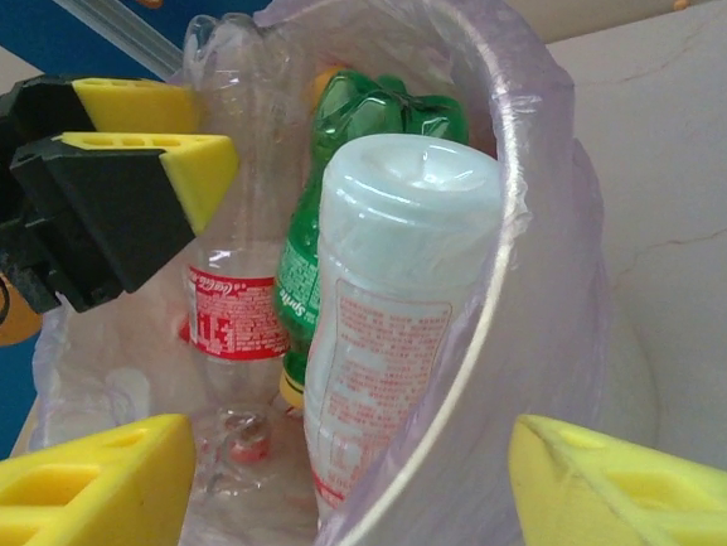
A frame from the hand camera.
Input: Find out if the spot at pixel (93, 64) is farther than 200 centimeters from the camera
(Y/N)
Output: N.
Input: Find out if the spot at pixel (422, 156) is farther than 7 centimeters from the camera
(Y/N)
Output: Y.
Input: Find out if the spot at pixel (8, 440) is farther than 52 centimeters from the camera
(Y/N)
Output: Y.
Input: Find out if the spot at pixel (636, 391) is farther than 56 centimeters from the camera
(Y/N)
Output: N.
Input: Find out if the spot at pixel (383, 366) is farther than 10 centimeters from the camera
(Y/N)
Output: Y.
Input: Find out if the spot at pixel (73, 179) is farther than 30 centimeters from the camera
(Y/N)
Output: N.
